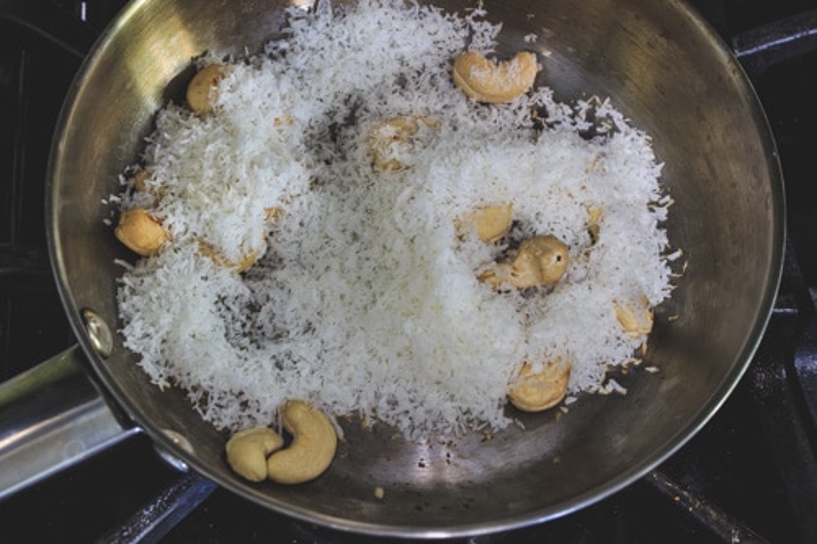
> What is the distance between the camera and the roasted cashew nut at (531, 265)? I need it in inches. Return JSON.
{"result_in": 14.7}
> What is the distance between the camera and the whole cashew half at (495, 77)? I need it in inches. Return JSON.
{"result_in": 15.5}
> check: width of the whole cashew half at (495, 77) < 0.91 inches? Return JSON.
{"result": true}
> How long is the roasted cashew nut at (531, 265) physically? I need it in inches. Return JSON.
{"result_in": 1.0}
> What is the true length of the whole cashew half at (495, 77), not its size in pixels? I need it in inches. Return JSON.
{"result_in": 1.0}
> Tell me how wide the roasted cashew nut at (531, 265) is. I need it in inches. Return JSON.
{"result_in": 0.5}
